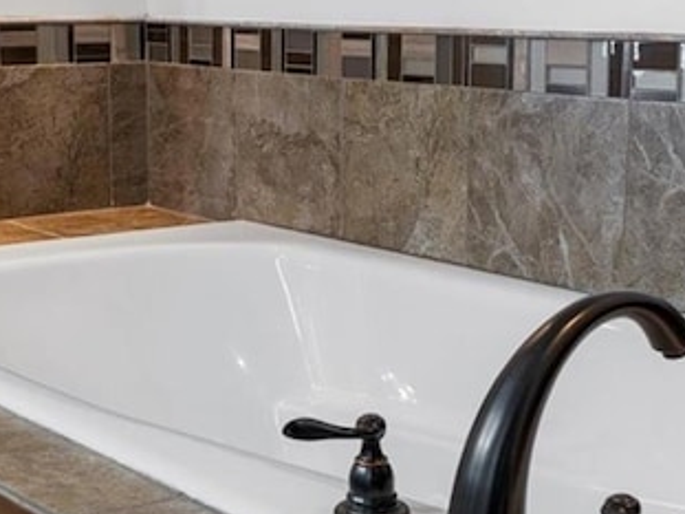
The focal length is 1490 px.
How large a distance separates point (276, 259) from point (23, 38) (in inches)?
34.4

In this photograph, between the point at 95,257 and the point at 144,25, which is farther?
the point at 144,25

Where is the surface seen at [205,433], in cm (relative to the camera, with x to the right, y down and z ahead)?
(-25, 32, 272)

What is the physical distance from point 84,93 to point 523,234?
50.7 inches

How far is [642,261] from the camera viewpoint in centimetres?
237

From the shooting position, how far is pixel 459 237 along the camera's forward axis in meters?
2.70

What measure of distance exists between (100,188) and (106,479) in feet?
6.50

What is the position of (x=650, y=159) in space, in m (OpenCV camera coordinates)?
(0.48, -0.15, 2.34)

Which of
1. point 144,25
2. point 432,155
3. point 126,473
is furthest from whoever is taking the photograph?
point 144,25

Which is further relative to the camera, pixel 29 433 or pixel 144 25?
pixel 144 25

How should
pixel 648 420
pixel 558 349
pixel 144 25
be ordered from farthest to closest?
1. pixel 144 25
2. pixel 648 420
3. pixel 558 349

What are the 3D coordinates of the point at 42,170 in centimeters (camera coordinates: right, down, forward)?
(-68, -20, 338)

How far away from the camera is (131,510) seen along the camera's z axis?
58.4 inches

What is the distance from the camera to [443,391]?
2.60 meters

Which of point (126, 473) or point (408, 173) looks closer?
point (126, 473)

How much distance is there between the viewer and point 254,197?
3200 millimetres

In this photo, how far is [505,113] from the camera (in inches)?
101

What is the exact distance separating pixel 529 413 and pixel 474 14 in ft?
4.75

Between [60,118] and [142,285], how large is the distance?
723 mm

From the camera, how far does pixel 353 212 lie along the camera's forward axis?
2.94 meters

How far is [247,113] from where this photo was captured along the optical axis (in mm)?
3193

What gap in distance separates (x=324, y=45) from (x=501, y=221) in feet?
1.95

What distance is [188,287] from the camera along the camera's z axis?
9.39 feet
